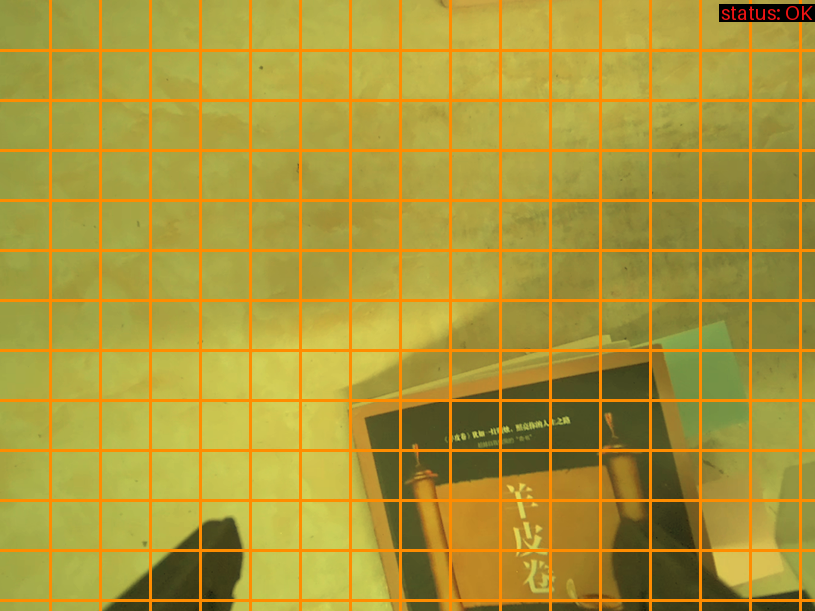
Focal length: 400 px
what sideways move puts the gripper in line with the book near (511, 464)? Right by 4.4 cm
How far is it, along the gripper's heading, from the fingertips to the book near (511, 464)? 6.4 cm
